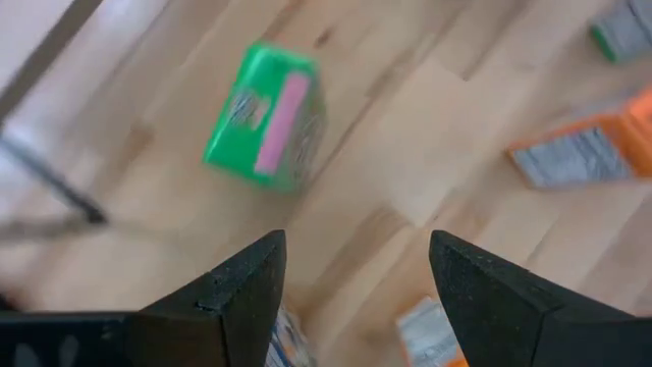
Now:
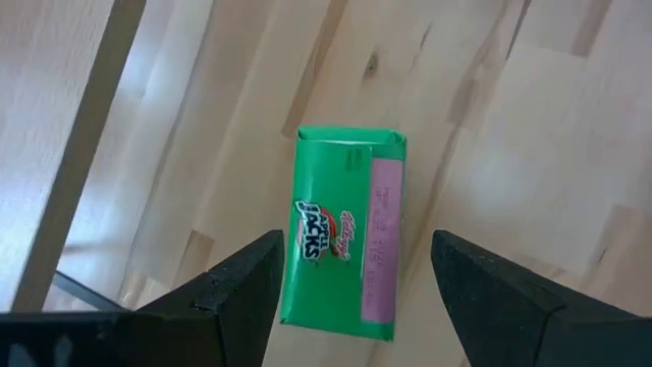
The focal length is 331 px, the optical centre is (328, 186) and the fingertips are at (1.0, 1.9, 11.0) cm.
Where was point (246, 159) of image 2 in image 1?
[201, 79]
